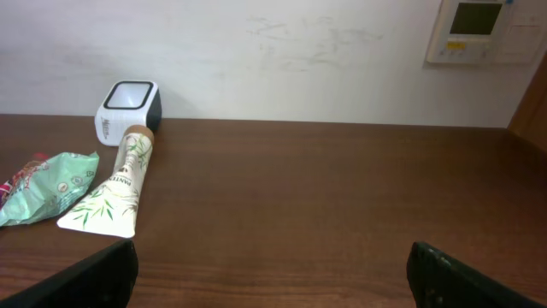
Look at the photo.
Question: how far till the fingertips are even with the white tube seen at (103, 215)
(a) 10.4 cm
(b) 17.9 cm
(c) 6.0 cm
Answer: (b)

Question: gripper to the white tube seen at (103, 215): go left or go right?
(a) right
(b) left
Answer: (b)

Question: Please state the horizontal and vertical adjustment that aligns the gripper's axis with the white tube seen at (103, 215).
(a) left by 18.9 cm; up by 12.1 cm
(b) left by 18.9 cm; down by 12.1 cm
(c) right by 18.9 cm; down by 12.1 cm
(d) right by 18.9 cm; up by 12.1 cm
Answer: (b)

